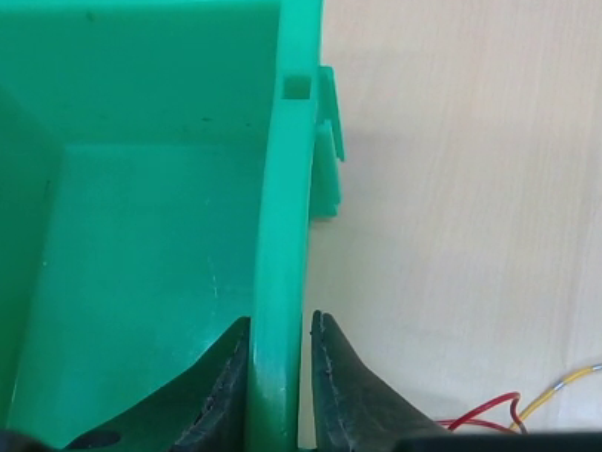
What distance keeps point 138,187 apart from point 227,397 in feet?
0.462

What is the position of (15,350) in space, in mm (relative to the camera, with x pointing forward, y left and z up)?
(197, 97, -42)

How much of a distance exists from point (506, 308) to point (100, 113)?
0.498ft

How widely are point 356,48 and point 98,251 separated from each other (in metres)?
0.125

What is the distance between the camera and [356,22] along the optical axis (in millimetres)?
237

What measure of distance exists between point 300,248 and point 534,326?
10.2 centimetres

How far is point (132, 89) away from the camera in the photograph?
0.624 ft

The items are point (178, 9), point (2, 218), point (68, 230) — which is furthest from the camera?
point (68, 230)

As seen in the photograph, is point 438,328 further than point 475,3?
No

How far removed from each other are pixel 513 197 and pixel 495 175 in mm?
10

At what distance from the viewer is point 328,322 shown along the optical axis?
0.136 metres

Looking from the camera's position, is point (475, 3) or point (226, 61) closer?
point (226, 61)

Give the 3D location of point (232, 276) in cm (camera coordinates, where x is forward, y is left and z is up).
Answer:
(20.2, 2.4, -1.8)

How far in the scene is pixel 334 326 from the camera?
134mm

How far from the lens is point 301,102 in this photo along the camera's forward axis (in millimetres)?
136

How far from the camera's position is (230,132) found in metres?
0.211

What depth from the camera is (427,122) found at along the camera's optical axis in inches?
8.57

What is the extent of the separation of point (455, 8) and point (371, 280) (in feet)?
0.380

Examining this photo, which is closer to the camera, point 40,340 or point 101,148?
point 40,340

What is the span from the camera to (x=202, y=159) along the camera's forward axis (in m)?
0.219

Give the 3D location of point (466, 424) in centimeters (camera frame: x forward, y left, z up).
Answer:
(17.9, -5.2, -6.2)

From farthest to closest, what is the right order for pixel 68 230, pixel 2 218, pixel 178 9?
pixel 68 230 → pixel 2 218 → pixel 178 9

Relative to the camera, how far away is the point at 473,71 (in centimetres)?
22.2
